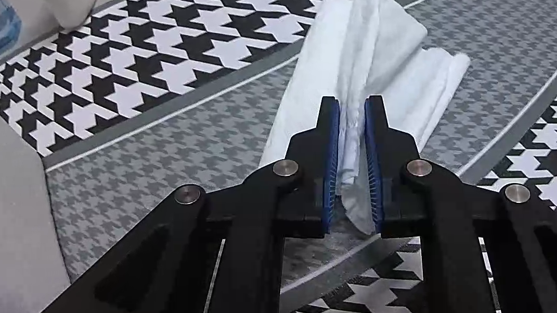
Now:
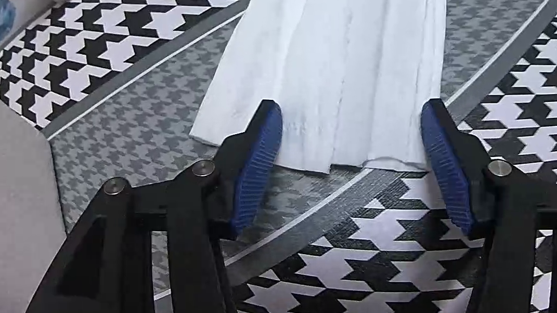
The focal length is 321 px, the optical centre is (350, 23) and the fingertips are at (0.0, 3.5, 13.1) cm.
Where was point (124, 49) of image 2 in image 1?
[132, 95]
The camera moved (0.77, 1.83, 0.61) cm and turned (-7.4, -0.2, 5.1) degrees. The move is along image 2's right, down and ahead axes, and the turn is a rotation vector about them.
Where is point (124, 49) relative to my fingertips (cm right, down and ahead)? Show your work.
Match in image 1: (132, 95)
Lens distortion: too large to triangulate
Depth by eye ≈ 15.2 cm
Right of the camera ≈ -13.1 cm
Down from the camera ≈ 1.5 cm
Offset = (right, down, depth) - fingertips = (-13.1, 1.5, 15.2) - (0.0, 3.5, 13.1) = (-13.1, -2.0, 2.1) cm
Is that point where the fingertips would close? no
